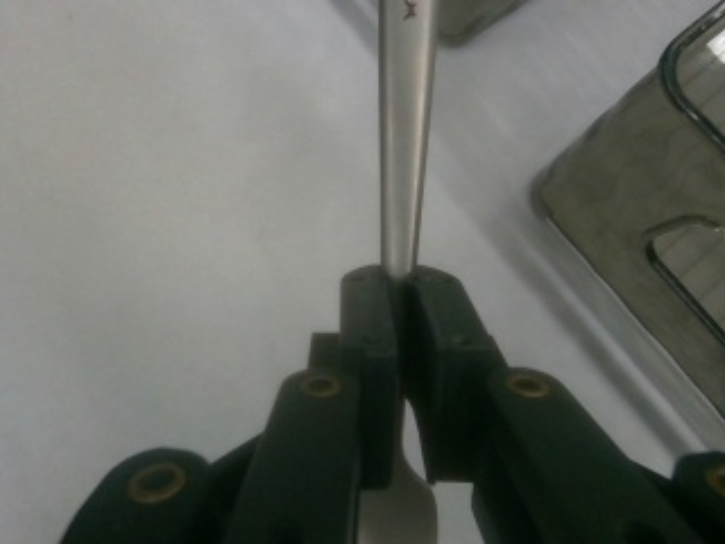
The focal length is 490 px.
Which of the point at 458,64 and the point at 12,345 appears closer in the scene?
the point at 12,345

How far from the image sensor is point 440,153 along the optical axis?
180mm

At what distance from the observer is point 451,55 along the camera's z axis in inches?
7.33

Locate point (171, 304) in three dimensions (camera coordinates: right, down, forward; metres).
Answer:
(-0.064, 0.011, 0.164)

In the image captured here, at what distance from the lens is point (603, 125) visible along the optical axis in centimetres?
13.3

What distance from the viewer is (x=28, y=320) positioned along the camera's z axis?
0.16m

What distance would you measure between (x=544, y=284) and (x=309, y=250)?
0.08m

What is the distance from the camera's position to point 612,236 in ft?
0.50

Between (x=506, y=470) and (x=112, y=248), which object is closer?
(x=506, y=470)

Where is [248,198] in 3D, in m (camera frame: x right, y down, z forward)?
(-0.040, -0.026, 0.172)

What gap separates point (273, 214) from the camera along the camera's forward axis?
172mm

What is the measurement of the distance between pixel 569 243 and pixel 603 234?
2.2cm

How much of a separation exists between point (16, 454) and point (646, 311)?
0.691 ft

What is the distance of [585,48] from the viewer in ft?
0.63

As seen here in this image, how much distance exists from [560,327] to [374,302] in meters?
0.11

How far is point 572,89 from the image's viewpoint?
0.19m

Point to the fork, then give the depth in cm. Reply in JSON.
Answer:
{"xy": [406, 137], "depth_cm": 8.5}
